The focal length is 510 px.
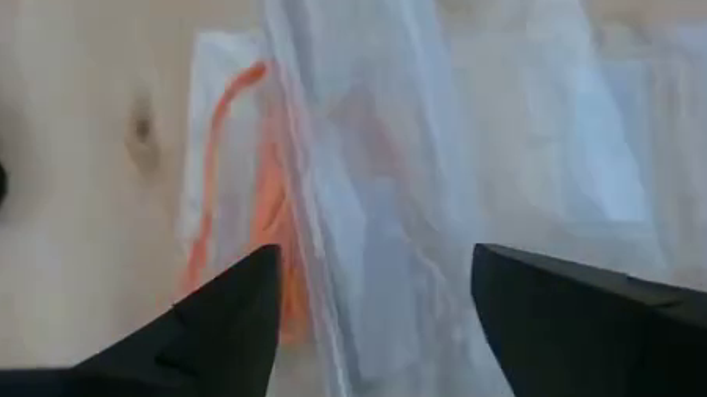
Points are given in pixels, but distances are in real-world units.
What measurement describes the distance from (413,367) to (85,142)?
4.91 inches

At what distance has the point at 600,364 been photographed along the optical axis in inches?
2.66

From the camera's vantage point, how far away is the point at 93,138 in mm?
161

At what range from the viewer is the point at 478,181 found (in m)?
0.148

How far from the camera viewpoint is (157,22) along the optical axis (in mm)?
165

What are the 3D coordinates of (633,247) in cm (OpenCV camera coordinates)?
(7.6, 1.3, 14.2)

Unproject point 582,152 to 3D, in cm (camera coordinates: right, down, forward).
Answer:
(6.4, -1.3, 14.6)

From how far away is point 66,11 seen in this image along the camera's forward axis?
0.169 m

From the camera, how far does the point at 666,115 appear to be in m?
0.145

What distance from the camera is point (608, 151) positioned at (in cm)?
14.5

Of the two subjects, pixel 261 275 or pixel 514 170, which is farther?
pixel 514 170

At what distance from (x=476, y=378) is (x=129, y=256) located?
108 mm

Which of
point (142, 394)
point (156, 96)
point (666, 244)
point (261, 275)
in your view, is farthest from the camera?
point (156, 96)

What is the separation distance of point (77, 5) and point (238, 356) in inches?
6.07

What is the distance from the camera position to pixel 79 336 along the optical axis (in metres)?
0.153

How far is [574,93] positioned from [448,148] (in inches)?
1.55

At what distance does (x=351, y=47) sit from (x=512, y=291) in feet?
0.315

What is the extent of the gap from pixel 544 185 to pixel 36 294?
15.8 cm

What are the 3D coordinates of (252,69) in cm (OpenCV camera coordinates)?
(-3.2, -4.1, 15.9)

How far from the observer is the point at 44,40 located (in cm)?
16.8

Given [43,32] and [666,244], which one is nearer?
[666,244]

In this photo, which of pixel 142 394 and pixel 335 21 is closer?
pixel 142 394

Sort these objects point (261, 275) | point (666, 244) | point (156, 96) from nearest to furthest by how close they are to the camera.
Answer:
point (261, 275) → point (666, 244) → point (156, 96)
